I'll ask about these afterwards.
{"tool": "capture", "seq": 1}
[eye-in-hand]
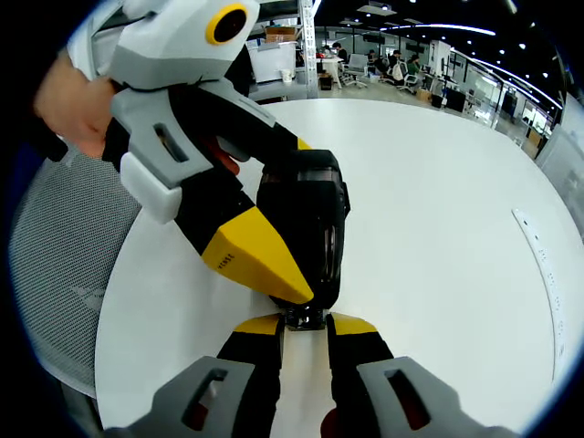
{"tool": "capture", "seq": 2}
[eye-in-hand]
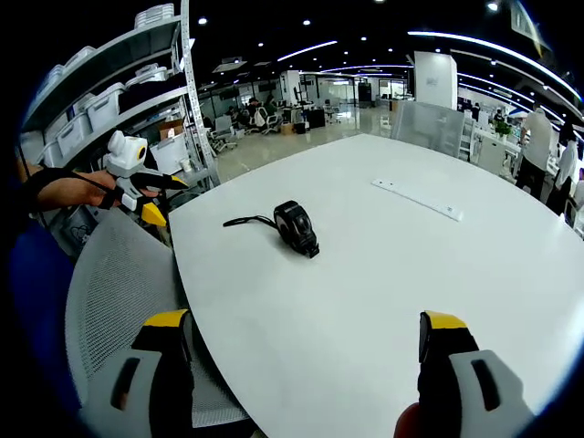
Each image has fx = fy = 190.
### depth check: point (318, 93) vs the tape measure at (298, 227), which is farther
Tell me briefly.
Point (318, 93) is further.

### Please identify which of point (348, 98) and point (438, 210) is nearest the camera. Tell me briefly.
Going with point (438, 210).

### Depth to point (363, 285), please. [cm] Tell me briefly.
It's about 29.7 cm away.

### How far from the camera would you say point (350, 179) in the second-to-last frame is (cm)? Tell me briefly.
It's roughly 21.3 cm from the lens.

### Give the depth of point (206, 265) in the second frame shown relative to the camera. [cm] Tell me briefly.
Depth: 37.5 cm.

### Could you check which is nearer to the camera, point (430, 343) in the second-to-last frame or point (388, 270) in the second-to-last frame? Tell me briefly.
It looks like point (430, 343) in the second-to-last frame is nearer.

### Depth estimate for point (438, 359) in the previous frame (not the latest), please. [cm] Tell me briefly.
Its depth is about 8.7 cm.

